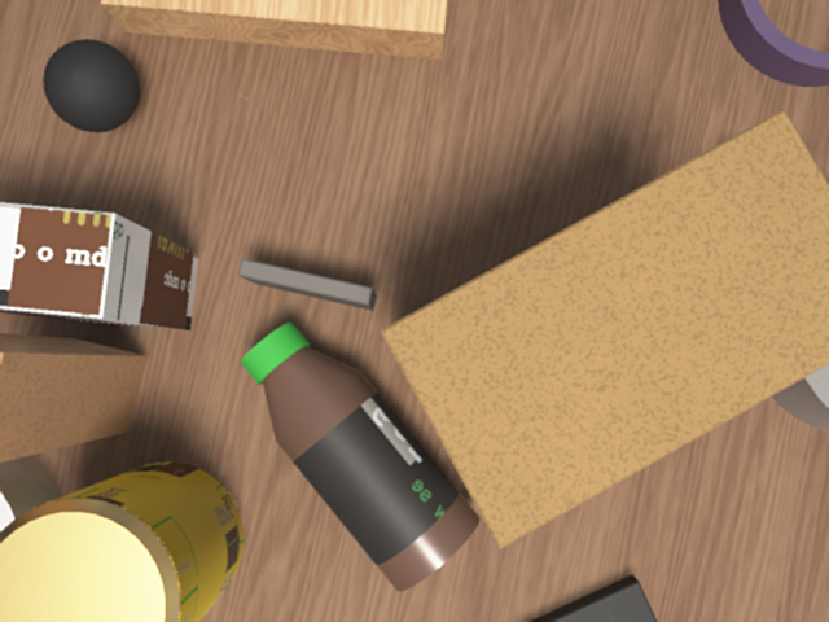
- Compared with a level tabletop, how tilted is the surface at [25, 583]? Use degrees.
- 0 deg.
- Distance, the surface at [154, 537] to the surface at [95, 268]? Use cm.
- 9.7 centimeters.
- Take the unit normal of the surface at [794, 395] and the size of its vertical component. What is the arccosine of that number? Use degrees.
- 90 deg.
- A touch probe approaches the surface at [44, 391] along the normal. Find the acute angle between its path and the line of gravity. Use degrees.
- 90 deg.
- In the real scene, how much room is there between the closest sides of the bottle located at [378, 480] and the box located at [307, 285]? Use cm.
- 1.5 centimeters.
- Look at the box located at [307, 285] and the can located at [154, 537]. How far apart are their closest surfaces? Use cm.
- 9.3 centimeters.
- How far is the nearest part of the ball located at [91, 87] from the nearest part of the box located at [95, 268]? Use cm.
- 5.2 centimeters.
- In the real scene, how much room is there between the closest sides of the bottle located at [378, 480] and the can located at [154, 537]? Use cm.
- 3.7 centimeters.
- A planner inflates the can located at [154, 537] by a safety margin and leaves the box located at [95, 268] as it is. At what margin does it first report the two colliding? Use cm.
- 6.4 centimeters.
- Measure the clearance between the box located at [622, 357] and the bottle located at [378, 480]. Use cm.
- 0.7 centimeters.
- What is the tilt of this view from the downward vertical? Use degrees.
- 4 deg.
